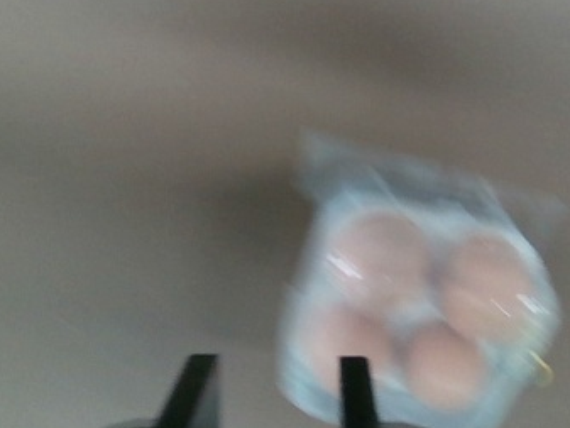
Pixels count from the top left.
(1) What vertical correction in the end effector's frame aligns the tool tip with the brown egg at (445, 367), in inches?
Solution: The gripper should go 1.9 inches down.
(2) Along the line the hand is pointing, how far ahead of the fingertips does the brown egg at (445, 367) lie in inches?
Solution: Roughly 4.8 inches ahead of the tips.
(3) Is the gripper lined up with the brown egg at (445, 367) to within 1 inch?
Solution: nope
